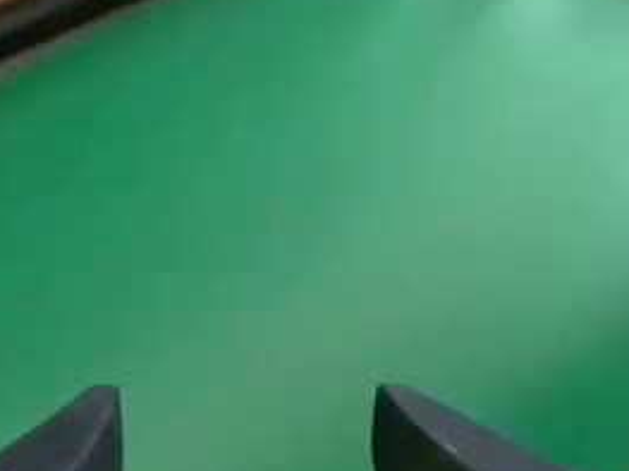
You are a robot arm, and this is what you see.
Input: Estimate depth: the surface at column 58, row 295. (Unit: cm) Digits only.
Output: 27.7
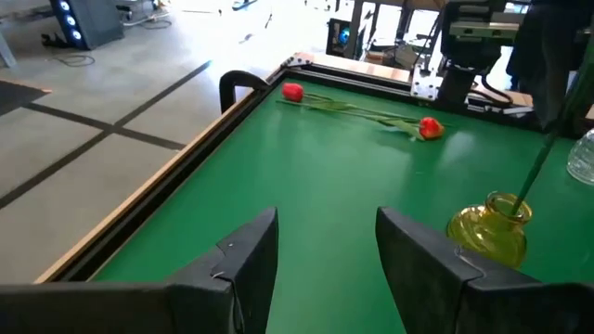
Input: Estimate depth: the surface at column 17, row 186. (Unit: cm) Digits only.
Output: 148.3
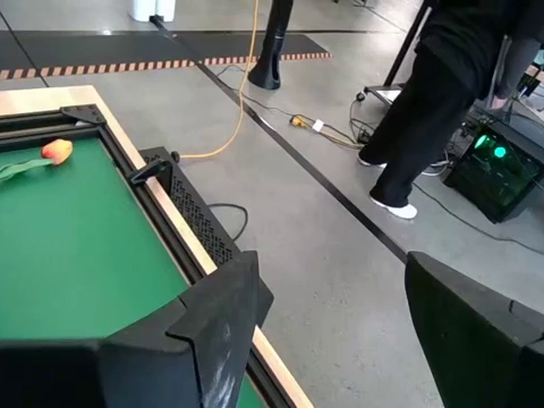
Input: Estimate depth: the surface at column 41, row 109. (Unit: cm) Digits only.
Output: 71.1
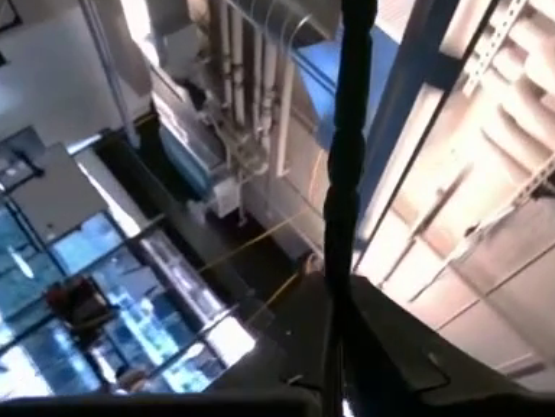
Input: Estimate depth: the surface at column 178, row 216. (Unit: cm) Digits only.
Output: 534.3
